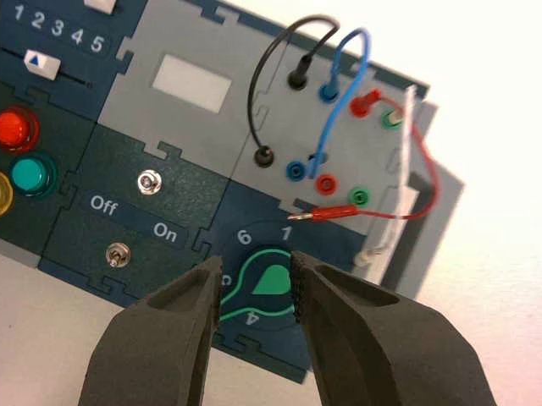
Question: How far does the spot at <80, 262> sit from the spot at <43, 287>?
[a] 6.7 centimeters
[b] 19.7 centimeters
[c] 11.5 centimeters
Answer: [c]

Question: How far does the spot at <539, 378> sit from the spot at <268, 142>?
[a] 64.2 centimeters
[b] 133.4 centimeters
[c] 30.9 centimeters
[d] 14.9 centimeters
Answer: [c]

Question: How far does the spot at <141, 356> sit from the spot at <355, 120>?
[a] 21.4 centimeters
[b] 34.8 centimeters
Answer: [a]

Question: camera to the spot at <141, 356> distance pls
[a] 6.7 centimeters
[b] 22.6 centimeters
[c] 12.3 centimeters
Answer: [a]

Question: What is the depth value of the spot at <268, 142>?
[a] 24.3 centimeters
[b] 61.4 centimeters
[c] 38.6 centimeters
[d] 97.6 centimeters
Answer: [a]

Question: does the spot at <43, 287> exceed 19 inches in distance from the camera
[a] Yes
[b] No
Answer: [b]

